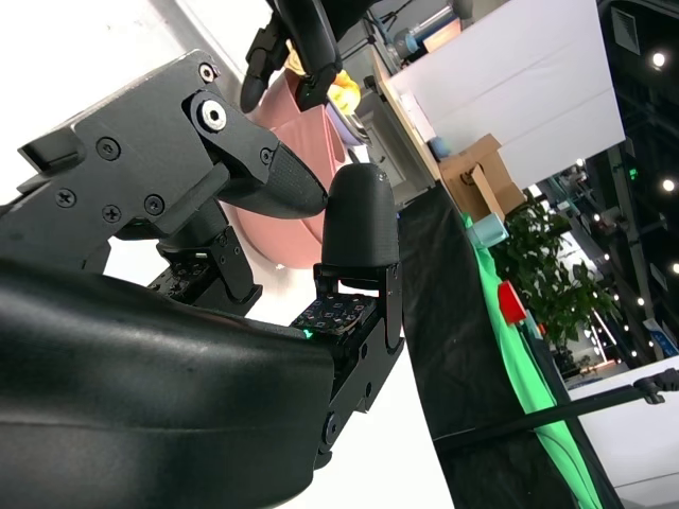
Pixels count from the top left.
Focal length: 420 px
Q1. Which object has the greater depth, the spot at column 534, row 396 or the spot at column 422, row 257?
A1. The spot at column 422, row 257, I'd say.

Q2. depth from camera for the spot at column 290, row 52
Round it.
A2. The camera is 17 inches from the spot at column 290, row 52.

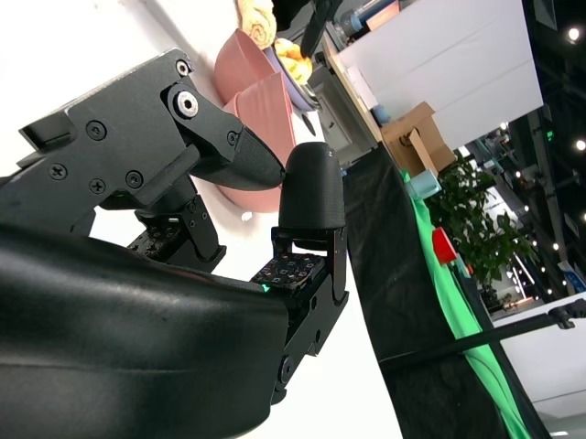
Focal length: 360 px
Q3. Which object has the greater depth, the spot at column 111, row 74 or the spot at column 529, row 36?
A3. The spot at column 529, row 36, I'd say.

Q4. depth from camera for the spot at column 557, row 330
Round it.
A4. The camera is 67 inches from the spot at column 557, row 330.

